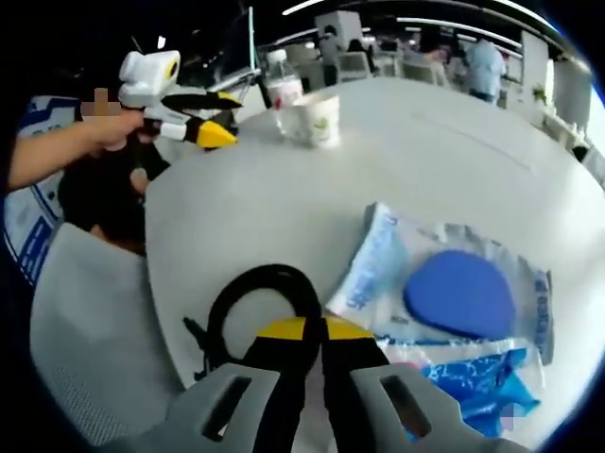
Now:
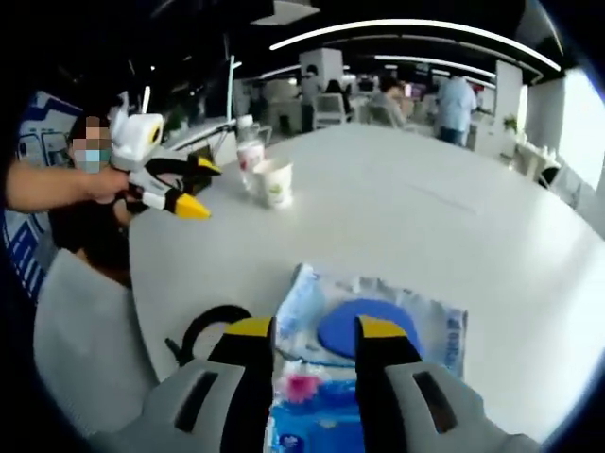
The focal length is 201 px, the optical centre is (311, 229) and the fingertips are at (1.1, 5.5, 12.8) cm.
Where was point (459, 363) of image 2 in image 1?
[549, 332]
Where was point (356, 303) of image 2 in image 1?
[444, 256]
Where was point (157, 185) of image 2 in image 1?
[176, 116]
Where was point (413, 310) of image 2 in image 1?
[503, 266]
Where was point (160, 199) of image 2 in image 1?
[180, 128]
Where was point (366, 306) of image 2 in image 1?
[458, 259]
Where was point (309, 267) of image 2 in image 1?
[384, 208]
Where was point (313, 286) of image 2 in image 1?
[391, 233]
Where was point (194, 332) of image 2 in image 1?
[224, 306]
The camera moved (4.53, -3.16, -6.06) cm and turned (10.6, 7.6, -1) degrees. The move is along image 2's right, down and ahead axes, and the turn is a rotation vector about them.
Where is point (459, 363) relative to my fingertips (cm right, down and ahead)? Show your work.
Match in image 1: (549, 332)
Lens distortion: too large to triangulate
Estimated depth ≈ 12.0 cm
Right of the camera ≈ 14.2 cm
Down from the camera ≈ 13.1 cm
From the fingertips = (right, down, depth) - fingertips = (14.2, 13.1, 12.0) - (1.1, 5.5, 12.8) = (13.1, 7.6, -0.8) cm
Is that point where the fingertips would close? no
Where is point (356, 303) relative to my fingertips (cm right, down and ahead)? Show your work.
Match in image 1: (444, 256)
Lens distortion: too large to triangulate
Estimated depth ≈ 20.8 cm
Right of the camera ≈ 5.0 cm
Down from the camera ≈ 8.2 cm
From the fingertips = (right, down, depth) - fingertips = (5.0, 8.2, 20.8) - (1.1, 5.5, 12.8) = (3.9, 2.7, 8.0) cm
Is that point where the fingertips would close? no
